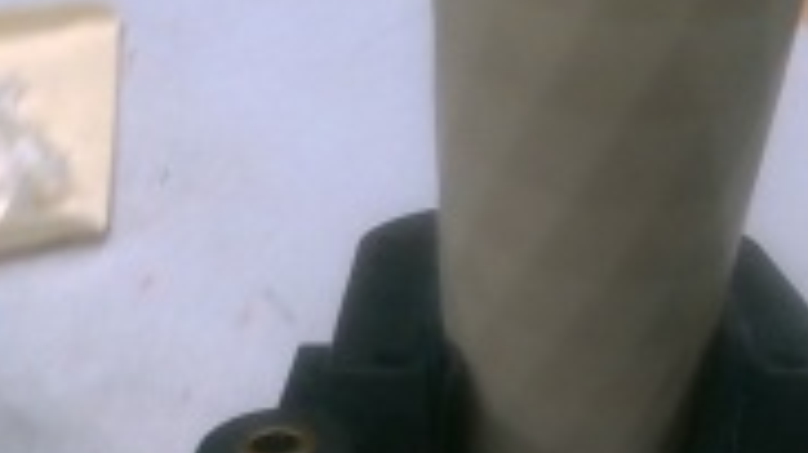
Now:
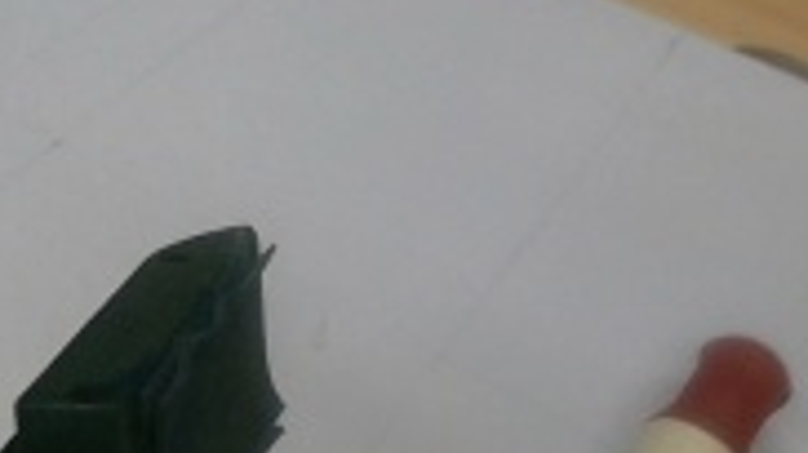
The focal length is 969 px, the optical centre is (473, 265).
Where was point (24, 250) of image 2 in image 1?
hidden
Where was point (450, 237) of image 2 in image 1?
out of view
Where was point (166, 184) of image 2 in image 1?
hidden
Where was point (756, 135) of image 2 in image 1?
out of view
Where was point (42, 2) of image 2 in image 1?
hidden
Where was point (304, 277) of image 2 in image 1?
hidden
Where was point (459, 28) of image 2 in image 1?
out of view
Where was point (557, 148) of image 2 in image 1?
out of view
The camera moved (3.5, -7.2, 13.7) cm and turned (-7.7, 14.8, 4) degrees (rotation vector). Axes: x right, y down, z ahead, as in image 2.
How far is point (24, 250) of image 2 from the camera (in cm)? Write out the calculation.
In image 1: hidden, so can't triangulate
Depth ≈ 23.3 cm
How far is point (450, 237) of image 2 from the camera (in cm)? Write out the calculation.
In image 1: out of view, so can't triangulate
Depth ≈ 25.0 cm
